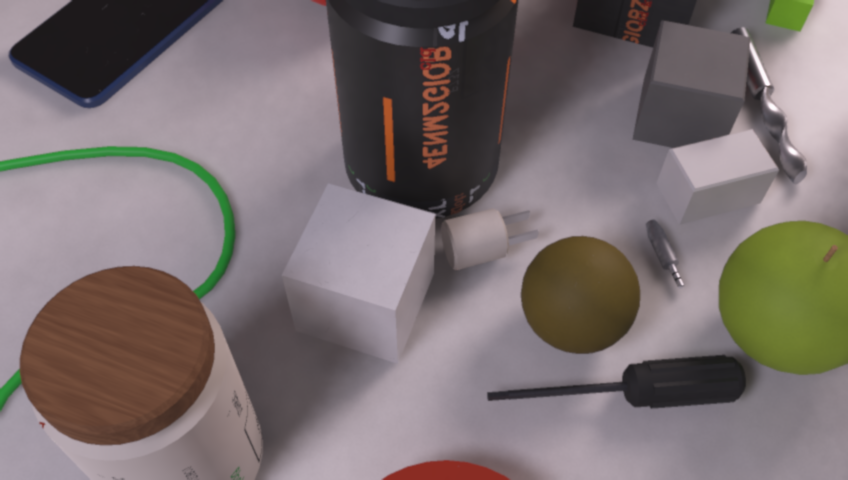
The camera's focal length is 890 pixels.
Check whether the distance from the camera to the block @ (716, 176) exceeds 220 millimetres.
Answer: yes
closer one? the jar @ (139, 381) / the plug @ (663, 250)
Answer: the jar
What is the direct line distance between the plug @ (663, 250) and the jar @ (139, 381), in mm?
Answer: 278 millimetres
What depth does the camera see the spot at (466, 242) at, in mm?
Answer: 449 millimetres
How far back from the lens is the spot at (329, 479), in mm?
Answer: 407 millimetres
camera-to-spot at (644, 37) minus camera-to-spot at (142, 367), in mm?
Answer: 244 millimetres
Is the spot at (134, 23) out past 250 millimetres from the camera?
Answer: yes
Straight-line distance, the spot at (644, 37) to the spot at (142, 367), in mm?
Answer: 379 millimetres
